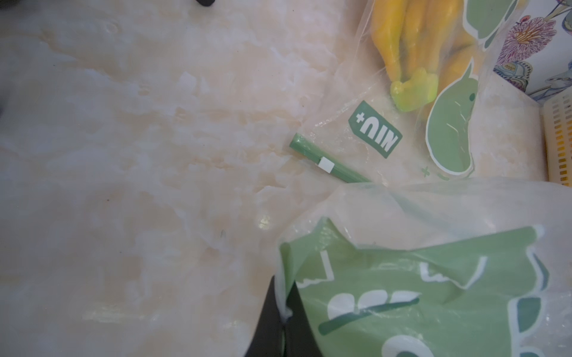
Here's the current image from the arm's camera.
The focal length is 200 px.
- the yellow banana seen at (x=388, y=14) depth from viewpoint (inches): 8
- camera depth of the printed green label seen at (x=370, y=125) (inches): 7
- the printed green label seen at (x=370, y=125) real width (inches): 1
